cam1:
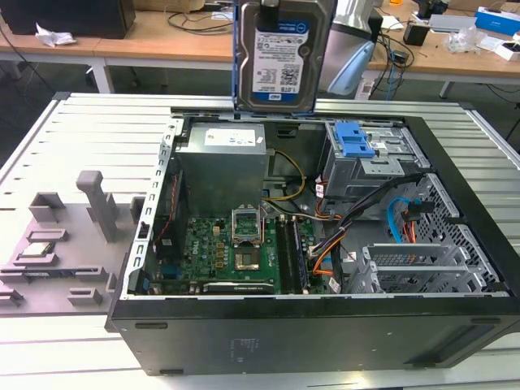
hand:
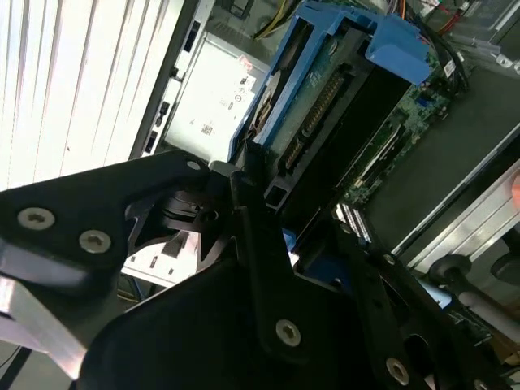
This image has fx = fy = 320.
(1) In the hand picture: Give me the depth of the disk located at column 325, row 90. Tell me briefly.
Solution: Depth: 10.9 cm.
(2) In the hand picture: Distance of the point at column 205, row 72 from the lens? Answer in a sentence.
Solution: The depth is 30.2 cm.
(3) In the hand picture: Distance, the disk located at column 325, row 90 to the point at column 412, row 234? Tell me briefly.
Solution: About 33.8 cm, straight-line.
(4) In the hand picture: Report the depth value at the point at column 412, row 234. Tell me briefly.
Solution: 39.2 cm or so.
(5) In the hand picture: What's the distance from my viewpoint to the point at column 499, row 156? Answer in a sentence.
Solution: The camera is 33.4 cm from the point at column 499, row 156.
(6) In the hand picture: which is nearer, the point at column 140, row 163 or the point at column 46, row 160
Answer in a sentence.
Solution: The closer one is the point at column 140, row 163.
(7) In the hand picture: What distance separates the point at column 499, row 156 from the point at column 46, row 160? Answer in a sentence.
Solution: The distance is about 63.9 cm.
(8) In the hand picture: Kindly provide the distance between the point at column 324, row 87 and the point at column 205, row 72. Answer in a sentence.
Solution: I get 21.9 cm.
